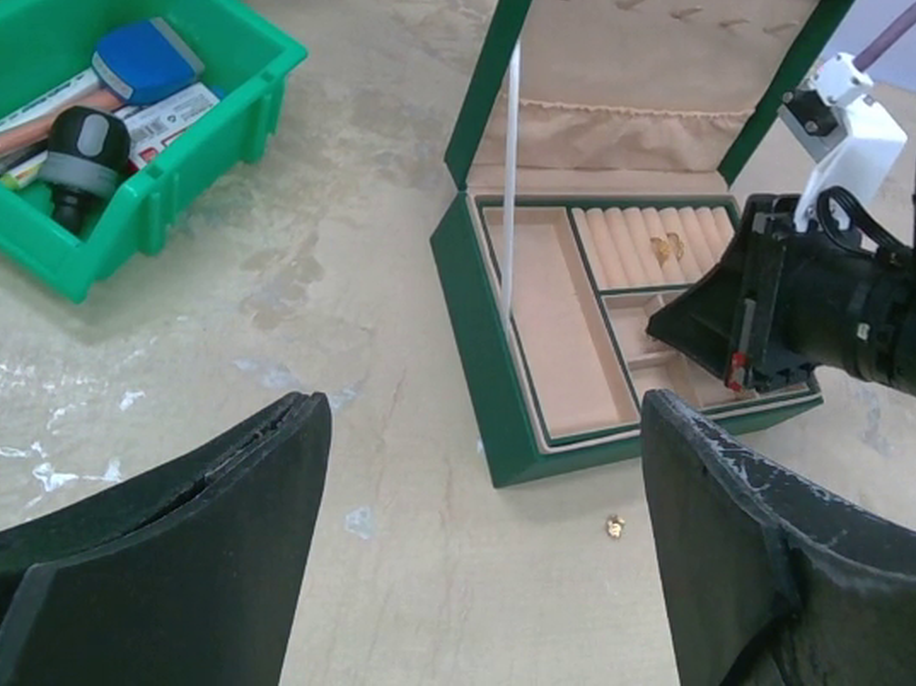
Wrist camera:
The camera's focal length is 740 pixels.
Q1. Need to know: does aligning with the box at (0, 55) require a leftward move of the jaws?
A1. yes

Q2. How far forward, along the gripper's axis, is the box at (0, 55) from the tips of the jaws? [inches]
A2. approx. 9.9 in

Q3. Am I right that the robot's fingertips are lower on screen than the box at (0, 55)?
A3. yes

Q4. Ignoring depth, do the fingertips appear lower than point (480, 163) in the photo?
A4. yes

